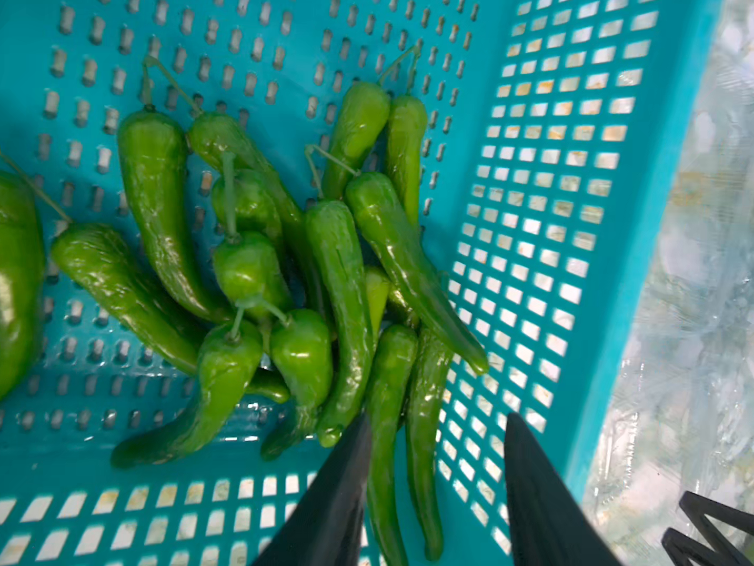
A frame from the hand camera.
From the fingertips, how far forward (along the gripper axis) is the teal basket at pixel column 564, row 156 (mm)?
107 millimetres.
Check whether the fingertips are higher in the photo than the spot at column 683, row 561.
Yes.
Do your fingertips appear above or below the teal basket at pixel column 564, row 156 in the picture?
Below.
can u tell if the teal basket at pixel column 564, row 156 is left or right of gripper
Right.
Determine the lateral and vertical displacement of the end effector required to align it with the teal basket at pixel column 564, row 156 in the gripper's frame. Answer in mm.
Right 66 millimetres / up 42 millimetres.
